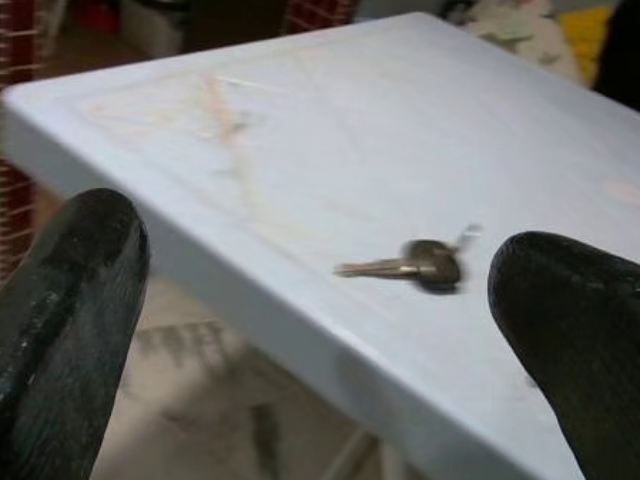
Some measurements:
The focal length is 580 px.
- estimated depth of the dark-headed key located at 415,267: 0.335m.
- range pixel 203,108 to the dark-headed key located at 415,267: 0.204m.
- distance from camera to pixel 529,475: 0.254m.
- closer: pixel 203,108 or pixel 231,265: Pixel 231,265.
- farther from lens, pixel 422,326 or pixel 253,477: Pixel 253,477.
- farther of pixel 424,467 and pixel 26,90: Pixel 26,90.
